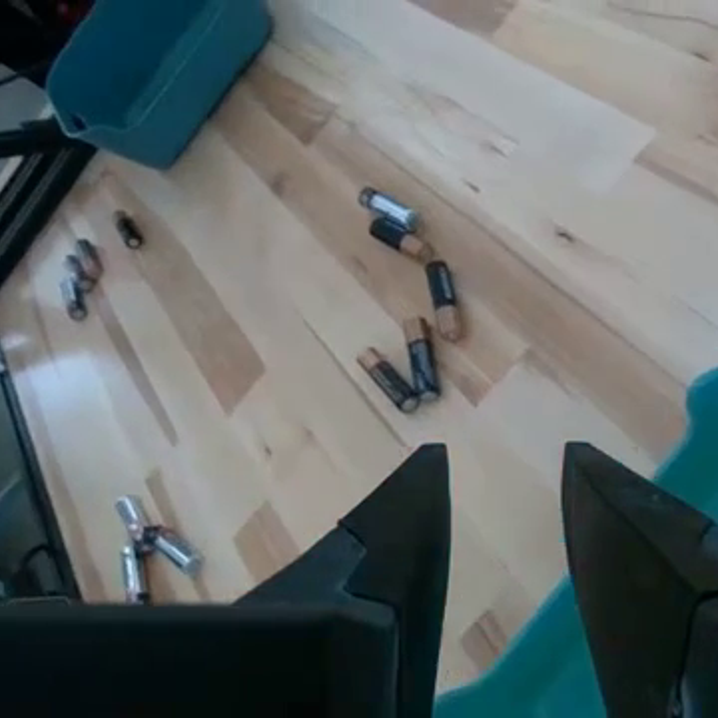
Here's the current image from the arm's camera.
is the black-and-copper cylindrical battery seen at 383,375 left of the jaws yes
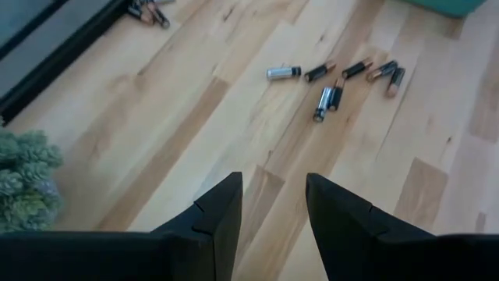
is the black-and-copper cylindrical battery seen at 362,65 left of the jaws no
